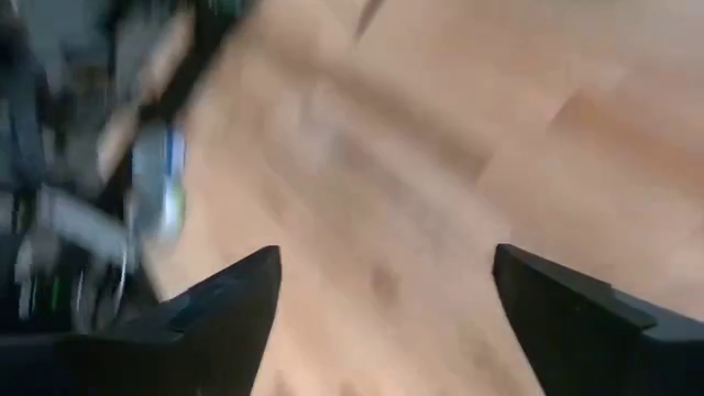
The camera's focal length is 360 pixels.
<question>need distance the spot at pixel (x=366, y=244) to the spot at pixel (x=441, y=375)
Use inches. No need to be exact.</question>
<answer>5 in</answer>
<question>Tell me how far it is between the spot at pixel (x=477, y=95) and the spot at pixel (x=314, y=369). Use inches. No need to be exact.</question>
<answer>12 in</answer>
<question>Compute the depth of the spot at pixel (x=441, y=375) in camera coordinates. Use inches. No need to be exact.</question>
<answer>11 in</answer>
